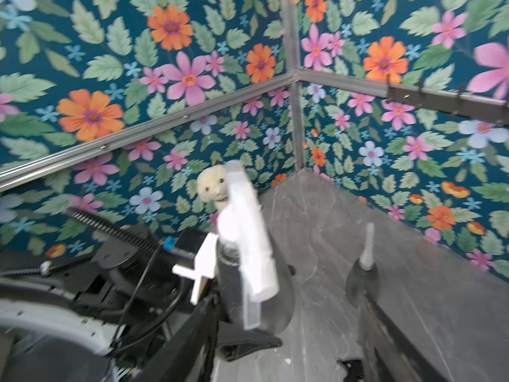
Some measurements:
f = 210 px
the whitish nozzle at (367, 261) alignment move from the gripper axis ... Right: 7 inches, then down: 10 inches
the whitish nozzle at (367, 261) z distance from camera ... 18 inches
